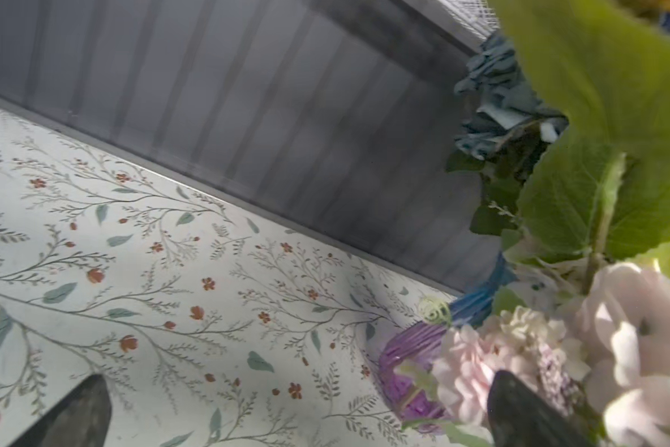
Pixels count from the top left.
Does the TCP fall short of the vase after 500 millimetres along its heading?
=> no
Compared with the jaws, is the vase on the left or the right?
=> right
